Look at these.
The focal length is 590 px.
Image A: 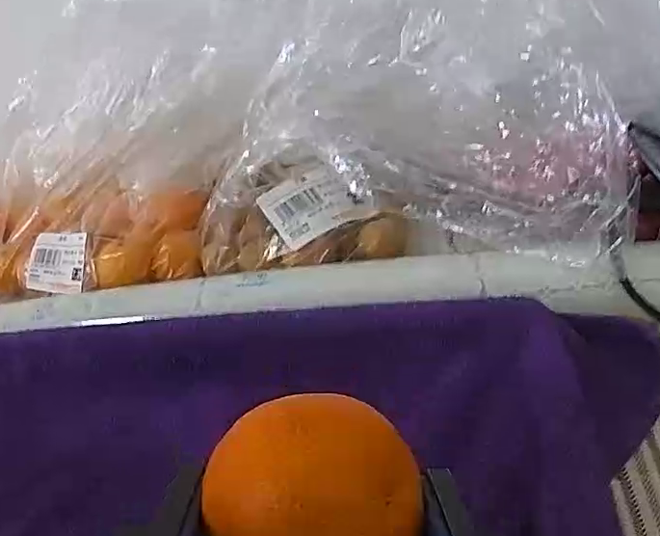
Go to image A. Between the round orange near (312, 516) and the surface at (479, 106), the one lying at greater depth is the surface at (479, 106).
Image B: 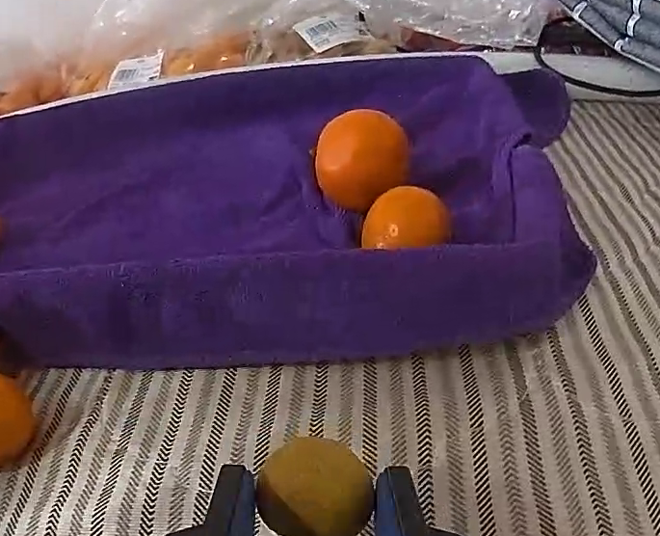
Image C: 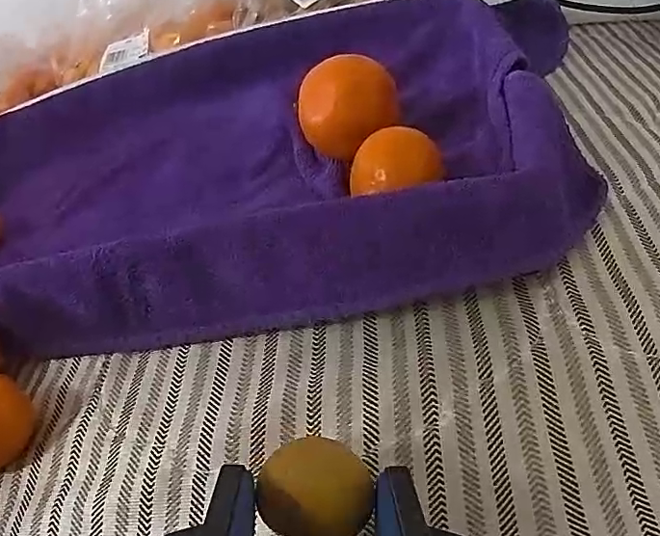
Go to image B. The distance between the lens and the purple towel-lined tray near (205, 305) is 18.9 cm.
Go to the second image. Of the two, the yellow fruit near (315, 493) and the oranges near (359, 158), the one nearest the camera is the yellow fruit.
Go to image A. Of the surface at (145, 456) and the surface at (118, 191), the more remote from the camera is the surface at (118, 191).
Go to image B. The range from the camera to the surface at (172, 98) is 36.3 cm.
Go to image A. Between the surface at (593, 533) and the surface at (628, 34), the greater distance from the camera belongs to the surface at (628, 34).
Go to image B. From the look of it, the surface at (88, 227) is 28.8 cm from the camera.
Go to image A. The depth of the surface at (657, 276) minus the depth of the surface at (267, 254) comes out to -5.8 cm.
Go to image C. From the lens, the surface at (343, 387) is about 16.3 cm away.
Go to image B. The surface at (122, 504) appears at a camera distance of 15.7 cm.
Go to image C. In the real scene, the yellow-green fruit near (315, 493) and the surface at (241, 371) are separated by 7.7 cm, point to point.
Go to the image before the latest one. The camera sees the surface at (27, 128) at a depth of 37.1 cm.
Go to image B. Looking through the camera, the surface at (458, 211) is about 24.8 cm away.
